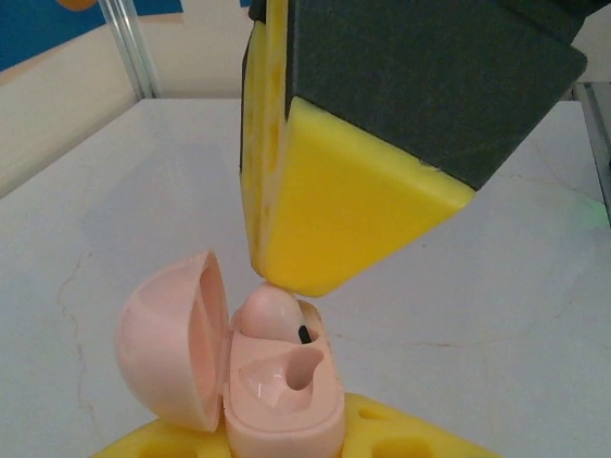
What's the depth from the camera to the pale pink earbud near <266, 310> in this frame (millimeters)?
around 84 mm
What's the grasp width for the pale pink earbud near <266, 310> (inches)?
around 0.5 in
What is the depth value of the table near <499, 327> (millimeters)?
around 306 mm
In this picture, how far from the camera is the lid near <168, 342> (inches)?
around 2.5 in
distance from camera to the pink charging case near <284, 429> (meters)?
around 0.065 m
